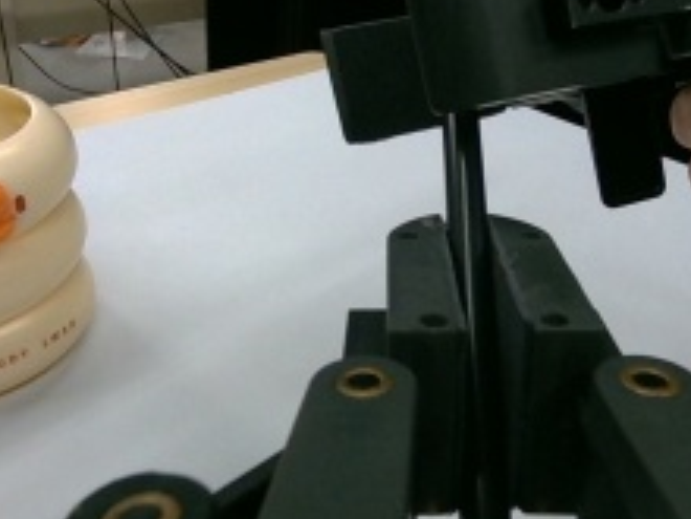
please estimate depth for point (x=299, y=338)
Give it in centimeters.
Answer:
32.1 cm.
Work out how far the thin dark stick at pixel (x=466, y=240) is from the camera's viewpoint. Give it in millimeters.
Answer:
88 mm.
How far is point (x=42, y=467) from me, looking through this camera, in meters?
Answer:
0.255 m.
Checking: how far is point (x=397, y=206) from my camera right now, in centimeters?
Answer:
43.0 cm.
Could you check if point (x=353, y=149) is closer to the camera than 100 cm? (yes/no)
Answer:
Yes.
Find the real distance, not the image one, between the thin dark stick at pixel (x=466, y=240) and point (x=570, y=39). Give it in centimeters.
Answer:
3.6 cm.
